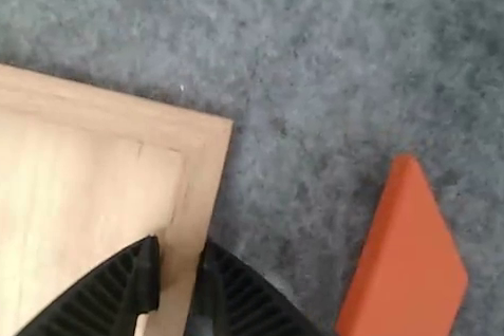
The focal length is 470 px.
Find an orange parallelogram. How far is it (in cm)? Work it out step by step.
Location: (400, 287)
Edge pixels: (353, 274), (458, 310)
Apparent span = sqrt((458 - 353)^2 + (310 - 274)^2) = 111 px
Actual span ≈ 2.7 cm
Depth = focal length * actual span / apparent span = 470 * 2.7 / 111 = 11.4 cm
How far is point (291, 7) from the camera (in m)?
0.117
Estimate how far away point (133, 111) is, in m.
0.110
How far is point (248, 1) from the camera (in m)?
0.117
